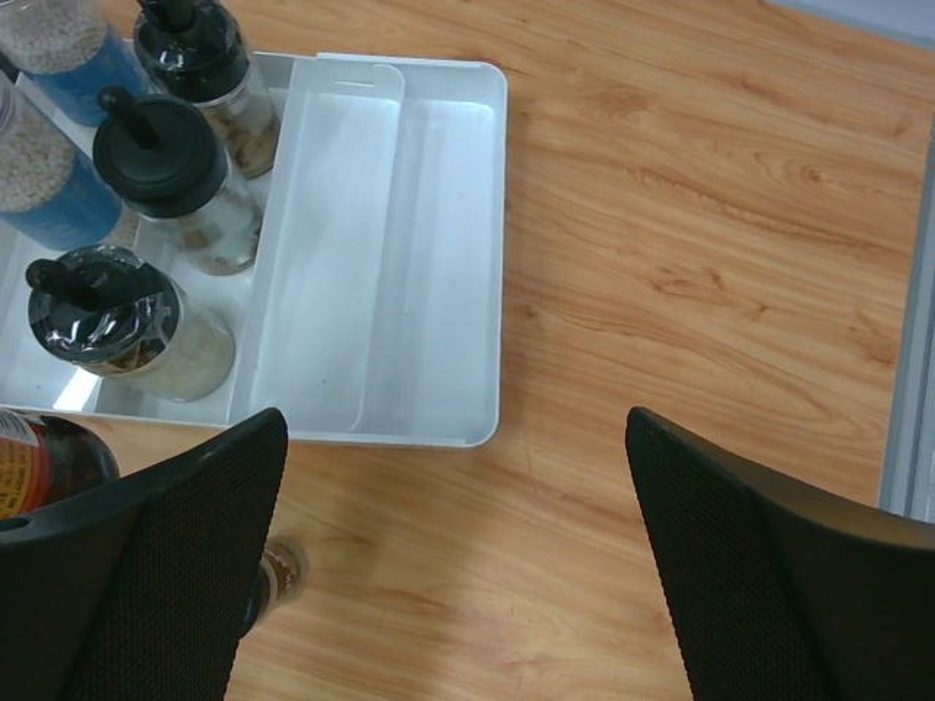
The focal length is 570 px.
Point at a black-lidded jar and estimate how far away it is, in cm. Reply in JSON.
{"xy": [190, 44], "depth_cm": 30.5}
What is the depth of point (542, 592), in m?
0.355
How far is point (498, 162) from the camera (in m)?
0.392
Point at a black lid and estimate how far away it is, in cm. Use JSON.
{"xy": [161, 154], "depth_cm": 29.1}
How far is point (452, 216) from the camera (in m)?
0.413
